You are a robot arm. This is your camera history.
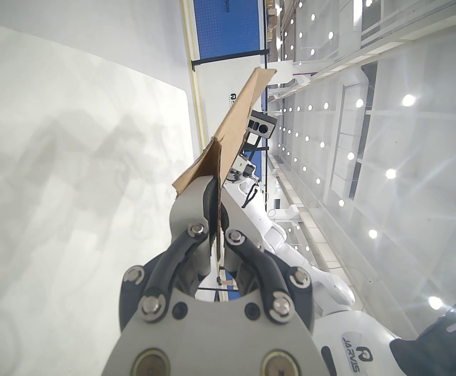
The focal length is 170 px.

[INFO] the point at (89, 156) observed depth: 0.22m
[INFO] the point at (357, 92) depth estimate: 3.81m
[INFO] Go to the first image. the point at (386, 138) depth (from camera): 3.22m
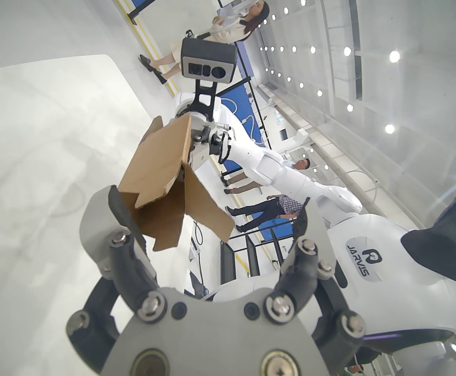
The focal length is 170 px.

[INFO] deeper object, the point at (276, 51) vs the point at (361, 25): The point at (276, 51)
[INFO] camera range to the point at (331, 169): 4.84m
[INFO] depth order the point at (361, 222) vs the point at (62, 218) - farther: The point at (361, 222)
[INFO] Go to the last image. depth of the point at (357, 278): 0.33m
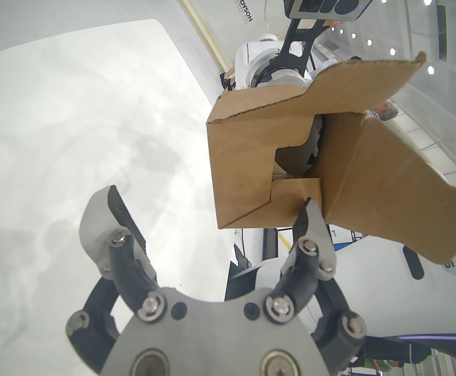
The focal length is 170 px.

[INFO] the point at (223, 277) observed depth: 0.45m
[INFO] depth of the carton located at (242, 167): 0.10m
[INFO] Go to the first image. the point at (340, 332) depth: 0.38m
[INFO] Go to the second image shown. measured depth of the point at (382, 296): 0.29m
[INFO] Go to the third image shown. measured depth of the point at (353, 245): 0.42m
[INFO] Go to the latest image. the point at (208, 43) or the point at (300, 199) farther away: The point at (208, 43)
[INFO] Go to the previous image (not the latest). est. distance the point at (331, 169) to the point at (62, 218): 5.82m
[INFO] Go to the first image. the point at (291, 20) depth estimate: 5.03m
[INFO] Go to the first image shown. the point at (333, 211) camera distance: 4.86m
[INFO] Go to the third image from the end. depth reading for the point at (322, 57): 4.41m
